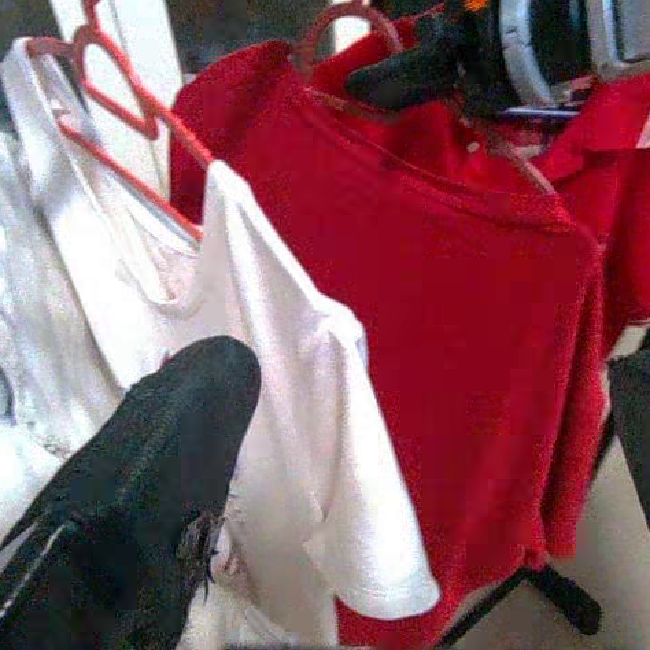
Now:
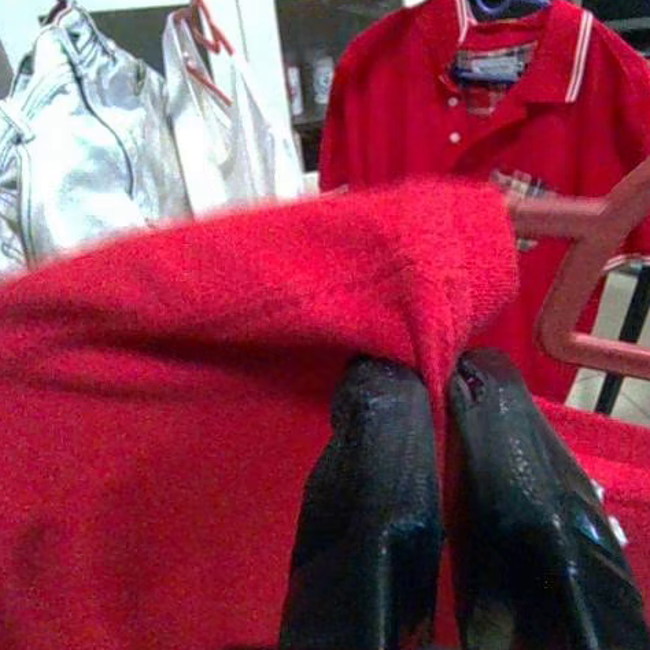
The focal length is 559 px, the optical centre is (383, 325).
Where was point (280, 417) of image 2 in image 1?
out of view
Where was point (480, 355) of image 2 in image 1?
on the gripper
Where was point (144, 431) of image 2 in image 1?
out of view
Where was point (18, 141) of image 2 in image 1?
out of view
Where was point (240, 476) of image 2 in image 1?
out of view
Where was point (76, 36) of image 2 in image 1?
out of view
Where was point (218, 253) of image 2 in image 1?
out of view
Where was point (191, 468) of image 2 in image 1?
out of view
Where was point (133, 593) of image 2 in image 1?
out of view
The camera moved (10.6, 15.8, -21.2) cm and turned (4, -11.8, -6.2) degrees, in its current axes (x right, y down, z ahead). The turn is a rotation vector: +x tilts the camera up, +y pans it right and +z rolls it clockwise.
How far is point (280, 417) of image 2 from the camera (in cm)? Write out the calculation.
In image 1: out of view, so can't triangulate
Depth: about 10.7 cm
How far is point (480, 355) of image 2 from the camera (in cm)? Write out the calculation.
In image 1: it moves with the camera, so can't triangulate
Depth: about 8.2 cm
